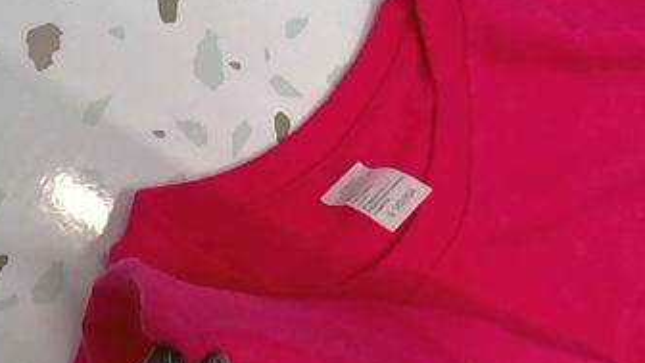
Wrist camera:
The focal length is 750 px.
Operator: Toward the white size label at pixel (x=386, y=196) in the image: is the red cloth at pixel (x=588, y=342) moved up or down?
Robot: up
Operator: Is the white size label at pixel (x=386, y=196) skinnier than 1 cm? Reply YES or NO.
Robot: NO
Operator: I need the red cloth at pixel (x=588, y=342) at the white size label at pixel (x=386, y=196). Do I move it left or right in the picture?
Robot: left
